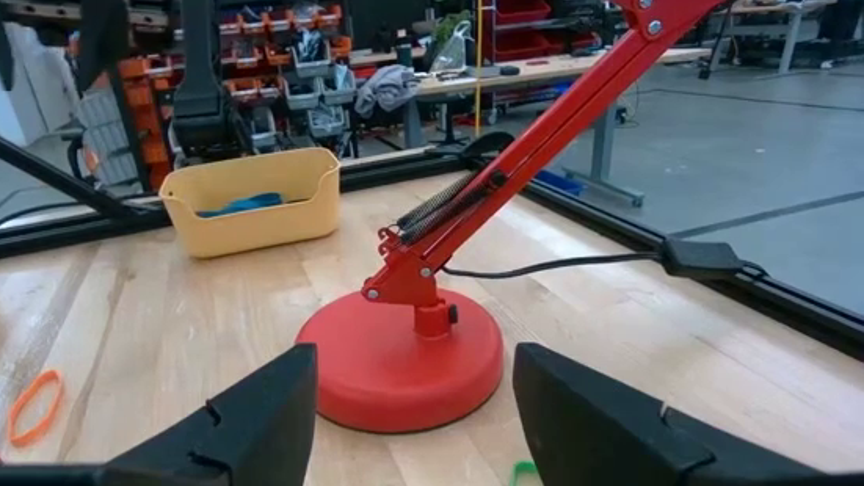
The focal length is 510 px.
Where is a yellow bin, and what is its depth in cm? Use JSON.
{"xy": [297, 173], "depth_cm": 67.5}
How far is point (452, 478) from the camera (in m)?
0.272
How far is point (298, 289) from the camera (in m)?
0.489
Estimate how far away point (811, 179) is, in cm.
275.0
